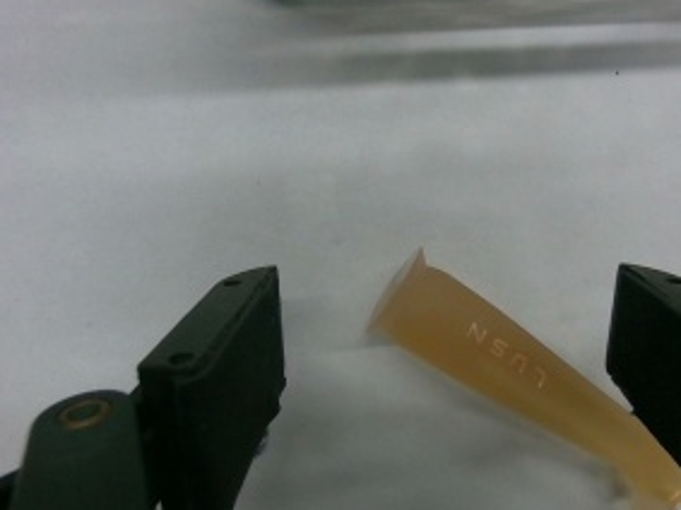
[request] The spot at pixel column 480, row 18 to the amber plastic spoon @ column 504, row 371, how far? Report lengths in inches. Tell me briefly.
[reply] Looks like 3.4 inches.
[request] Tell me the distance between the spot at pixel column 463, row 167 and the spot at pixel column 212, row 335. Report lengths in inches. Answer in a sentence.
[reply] I'd say 3.0 inches.
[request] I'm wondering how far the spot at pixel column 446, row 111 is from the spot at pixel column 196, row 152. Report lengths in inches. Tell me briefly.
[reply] About 2.3 inches, straight-line.
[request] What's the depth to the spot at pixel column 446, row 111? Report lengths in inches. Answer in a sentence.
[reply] Its depth is about 4.9 inches.
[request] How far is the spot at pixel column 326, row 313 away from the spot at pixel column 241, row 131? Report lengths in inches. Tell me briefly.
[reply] 1.8 inches
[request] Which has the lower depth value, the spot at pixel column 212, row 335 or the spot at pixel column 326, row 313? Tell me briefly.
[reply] Going with the spot at pixel column 212, row 335.
